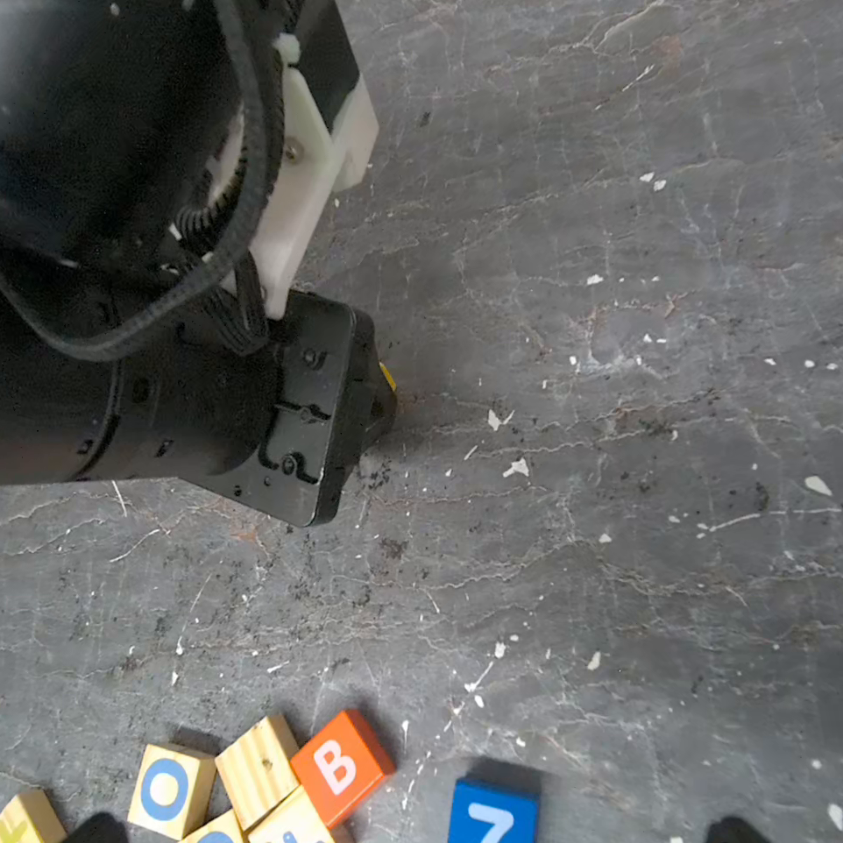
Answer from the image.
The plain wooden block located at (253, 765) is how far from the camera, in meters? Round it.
I'd say 0.24 m.
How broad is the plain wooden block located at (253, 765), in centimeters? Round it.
Roughly 3 cm.
